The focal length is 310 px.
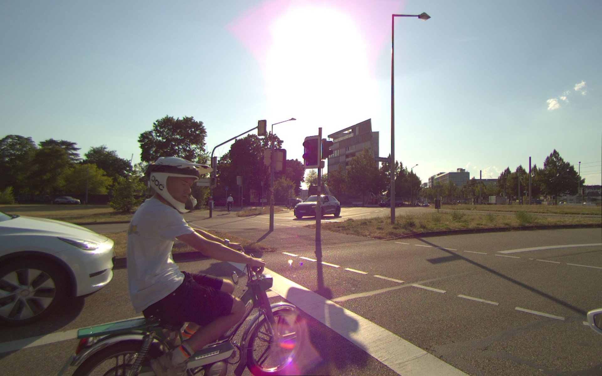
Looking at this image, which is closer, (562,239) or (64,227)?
(64,227)

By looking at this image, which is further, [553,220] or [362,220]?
[553,220]

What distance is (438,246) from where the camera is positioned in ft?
27.6

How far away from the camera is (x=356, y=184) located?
230 ft

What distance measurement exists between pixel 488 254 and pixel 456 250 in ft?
2.28

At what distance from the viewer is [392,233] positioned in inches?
421

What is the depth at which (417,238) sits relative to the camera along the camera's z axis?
9888 mm

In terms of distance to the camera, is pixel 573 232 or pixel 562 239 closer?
pixel 562 239

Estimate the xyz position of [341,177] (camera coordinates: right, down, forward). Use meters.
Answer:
(8.11, -2.53, 65.45)

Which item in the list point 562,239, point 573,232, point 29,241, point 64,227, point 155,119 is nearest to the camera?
point 29,241

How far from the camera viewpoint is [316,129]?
32.4ft

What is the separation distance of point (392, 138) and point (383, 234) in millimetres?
5478

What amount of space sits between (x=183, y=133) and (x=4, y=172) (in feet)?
134

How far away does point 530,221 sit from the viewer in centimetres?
1431

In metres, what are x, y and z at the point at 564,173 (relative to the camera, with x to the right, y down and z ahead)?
(66.88, -4.23, 79.07)

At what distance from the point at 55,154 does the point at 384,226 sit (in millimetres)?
80610

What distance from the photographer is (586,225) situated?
1450 cm

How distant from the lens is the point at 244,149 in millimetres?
67834

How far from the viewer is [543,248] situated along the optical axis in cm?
837

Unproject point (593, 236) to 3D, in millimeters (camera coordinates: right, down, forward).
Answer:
(10230, 1559, 10905)

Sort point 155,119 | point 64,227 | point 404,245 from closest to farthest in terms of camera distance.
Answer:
point 64,227 < point 404,245 < point 155,119

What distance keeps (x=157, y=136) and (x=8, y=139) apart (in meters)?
32.4

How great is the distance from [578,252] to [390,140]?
7.98 metres
